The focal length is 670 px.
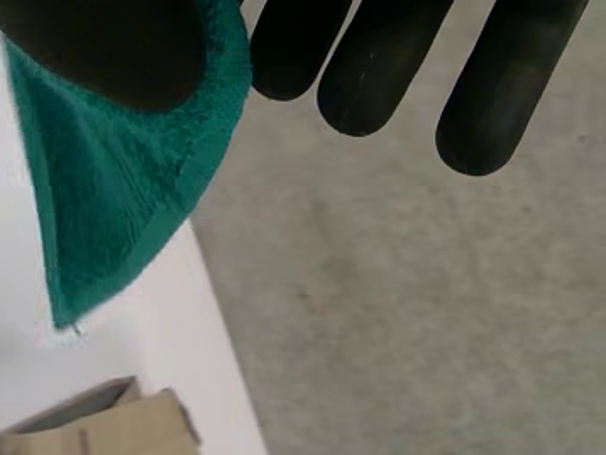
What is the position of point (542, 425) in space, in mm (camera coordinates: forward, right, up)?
(716, 244, -200)

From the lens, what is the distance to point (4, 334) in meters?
0.488

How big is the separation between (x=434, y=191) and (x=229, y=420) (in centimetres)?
33.6

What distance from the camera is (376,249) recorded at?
74.0 centimetres

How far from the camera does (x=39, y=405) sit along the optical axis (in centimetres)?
50.2

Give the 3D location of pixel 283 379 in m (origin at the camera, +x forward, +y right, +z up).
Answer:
(0.799, -0.024, -0.175)

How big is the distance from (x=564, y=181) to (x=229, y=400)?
429 millimetres

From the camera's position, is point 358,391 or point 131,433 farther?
point 358,391

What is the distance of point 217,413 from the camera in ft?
2.423

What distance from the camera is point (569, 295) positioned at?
686mm

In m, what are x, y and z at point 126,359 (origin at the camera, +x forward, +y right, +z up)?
(0.615, -0.161, -0.119)

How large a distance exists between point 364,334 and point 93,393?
0.317m

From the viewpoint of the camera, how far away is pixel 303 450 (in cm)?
80.6

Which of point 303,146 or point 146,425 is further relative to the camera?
point 303,146

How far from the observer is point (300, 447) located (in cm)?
80.6

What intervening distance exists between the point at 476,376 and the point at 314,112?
33.0 cm

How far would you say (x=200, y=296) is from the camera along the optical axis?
2.555 feet

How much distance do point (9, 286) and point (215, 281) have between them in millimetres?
326

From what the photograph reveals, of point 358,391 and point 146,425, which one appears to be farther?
point 358,391

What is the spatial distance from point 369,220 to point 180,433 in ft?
1.003

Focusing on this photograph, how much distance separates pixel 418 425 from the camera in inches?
29.82
